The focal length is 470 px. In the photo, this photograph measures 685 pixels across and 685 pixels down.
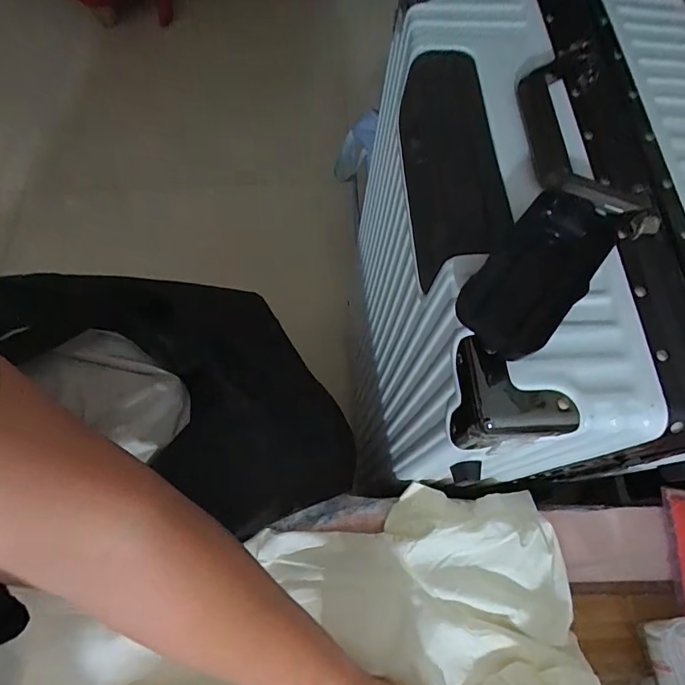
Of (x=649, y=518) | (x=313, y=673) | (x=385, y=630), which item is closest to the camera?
(x=313, y=673)

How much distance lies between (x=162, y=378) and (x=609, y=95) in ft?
1.41

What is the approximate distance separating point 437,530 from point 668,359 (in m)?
0.24

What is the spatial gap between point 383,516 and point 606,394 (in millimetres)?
271

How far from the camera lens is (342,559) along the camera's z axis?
439 millimetres

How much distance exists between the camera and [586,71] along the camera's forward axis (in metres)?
0.35

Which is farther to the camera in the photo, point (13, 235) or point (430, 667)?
point (13, 235)

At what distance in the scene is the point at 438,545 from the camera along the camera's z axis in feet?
1.39

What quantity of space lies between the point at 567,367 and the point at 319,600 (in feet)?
0.98

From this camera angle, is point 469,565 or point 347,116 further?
point 347,116

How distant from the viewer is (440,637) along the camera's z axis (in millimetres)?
388

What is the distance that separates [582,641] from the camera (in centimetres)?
42.2

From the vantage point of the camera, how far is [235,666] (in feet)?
0.91

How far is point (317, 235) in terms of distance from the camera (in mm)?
1185

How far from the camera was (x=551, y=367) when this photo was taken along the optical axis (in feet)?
0.86

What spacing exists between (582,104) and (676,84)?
8.5cm

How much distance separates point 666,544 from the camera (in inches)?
18.15

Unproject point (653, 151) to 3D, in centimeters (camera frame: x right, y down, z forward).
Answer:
(22.1, -13.6, 33.2)

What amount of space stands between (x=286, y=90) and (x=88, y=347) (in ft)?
1.12

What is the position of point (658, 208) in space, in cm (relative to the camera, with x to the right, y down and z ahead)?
(20.1, -8.5, 29.7)

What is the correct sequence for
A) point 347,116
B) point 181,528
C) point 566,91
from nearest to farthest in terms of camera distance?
1. point 181,528
2. point 566,91
3. point 347,116

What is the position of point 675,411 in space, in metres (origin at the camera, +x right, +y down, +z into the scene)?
(0.185, 0.038, 0.259)

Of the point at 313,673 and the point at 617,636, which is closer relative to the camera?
the point at 313,673
